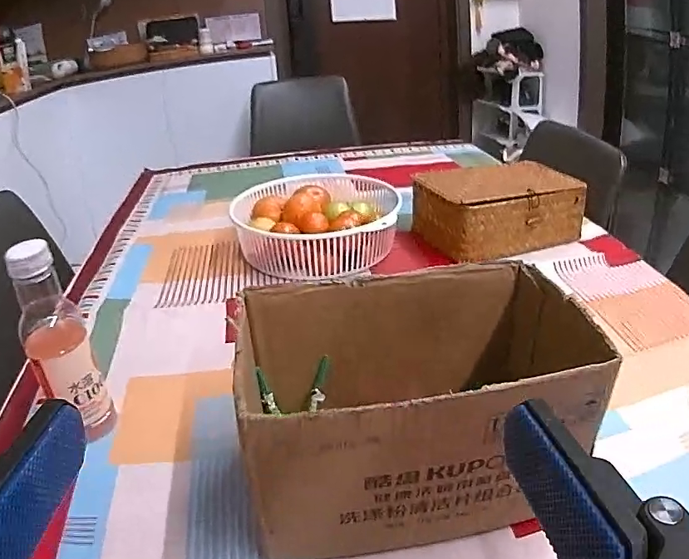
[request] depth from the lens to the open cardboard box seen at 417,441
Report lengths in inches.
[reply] 10.8 inches.
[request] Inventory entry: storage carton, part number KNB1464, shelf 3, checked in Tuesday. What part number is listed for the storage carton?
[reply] The part number listed for the storage carton is KNB1464.
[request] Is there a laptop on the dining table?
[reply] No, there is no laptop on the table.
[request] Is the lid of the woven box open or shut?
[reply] It is shut.
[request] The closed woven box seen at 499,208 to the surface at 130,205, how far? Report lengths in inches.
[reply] 29.7 inches.
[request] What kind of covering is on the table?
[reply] The table has a colorful patchwork-patterned tablecloth on it.
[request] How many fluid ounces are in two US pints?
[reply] There are 32 US fluid ounces in two US pints.
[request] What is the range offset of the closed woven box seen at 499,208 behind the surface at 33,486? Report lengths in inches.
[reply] 23.9 inches.
